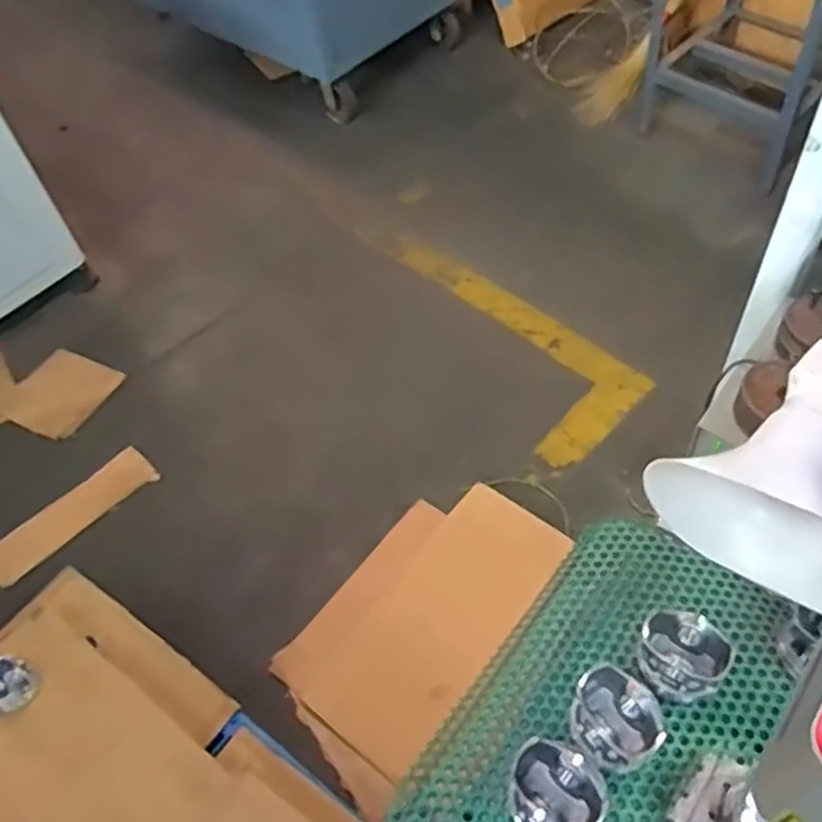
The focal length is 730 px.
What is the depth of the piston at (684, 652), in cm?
62.8
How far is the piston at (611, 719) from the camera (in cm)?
59.9
